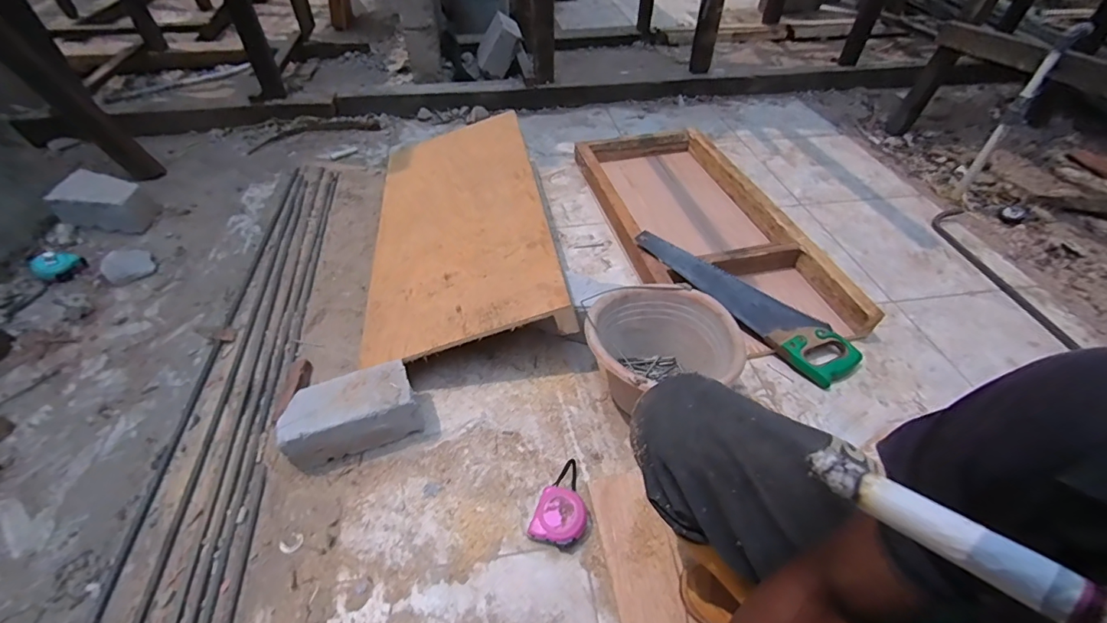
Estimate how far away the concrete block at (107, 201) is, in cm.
126.1
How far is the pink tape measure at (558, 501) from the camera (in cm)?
72.8
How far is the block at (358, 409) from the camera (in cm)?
80.0
